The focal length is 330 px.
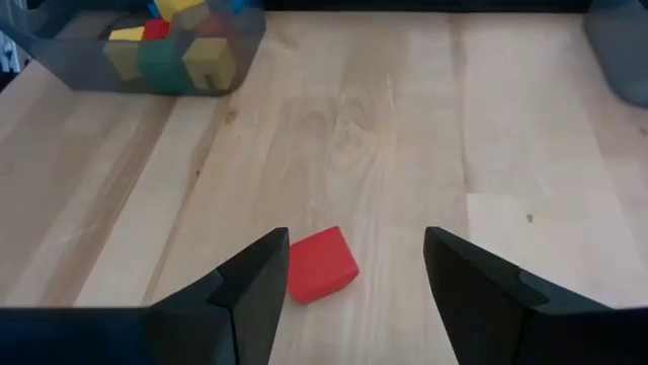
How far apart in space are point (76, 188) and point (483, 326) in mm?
283

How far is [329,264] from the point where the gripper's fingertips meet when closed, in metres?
0.073

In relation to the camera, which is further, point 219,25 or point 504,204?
point 219,25

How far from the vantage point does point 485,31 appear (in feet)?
1.004

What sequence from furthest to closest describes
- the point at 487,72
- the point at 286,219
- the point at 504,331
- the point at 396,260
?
1. the point at 487,72
2. the point at 286,219
3. the point at 396,260
4. the point at 504,331

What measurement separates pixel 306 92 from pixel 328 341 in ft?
0.636

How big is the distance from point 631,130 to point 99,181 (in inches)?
15.40

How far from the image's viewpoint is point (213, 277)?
2.77 inches

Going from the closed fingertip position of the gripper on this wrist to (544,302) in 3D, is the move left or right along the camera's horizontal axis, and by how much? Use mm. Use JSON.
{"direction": "right", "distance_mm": 30}

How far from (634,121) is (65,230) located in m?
0.413

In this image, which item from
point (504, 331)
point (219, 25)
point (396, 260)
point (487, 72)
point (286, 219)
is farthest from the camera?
point (487, 72)

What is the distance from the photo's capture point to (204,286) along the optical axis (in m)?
0.066

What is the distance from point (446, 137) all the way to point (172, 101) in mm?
231

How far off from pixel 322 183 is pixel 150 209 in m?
0.122

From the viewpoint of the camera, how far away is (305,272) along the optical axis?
0.176 meters

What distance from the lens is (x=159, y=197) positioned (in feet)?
0.769

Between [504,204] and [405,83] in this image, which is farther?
[405,83]

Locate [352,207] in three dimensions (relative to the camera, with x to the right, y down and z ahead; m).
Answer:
(0.018, 0.015, 0.218)

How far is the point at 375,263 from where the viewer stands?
0.197m

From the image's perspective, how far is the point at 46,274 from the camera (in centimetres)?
20.9

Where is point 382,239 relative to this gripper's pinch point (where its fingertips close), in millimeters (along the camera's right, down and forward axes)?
(25, 16, 95)

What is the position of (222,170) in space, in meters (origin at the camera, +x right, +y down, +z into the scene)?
(-0.076, -0.010, 0.242)

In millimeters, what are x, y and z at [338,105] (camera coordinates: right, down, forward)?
(11, -64, 269)

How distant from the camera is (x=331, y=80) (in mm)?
286

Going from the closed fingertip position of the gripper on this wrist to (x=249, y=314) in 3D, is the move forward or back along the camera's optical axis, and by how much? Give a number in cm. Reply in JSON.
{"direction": "back", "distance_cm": 4.1}

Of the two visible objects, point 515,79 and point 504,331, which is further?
point 515,79

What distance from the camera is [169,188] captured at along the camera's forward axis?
0.238 metres
